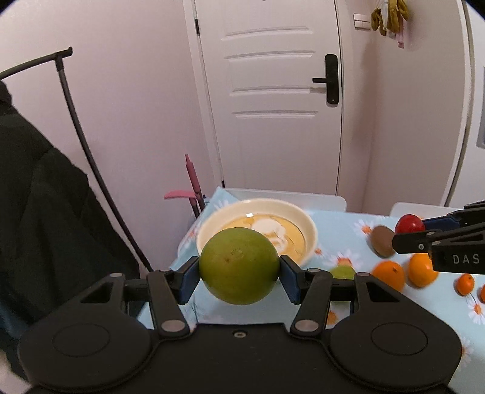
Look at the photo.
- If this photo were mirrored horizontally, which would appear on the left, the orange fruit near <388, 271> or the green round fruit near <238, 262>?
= the orange fruit
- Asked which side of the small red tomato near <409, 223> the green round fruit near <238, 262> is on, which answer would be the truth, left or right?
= left
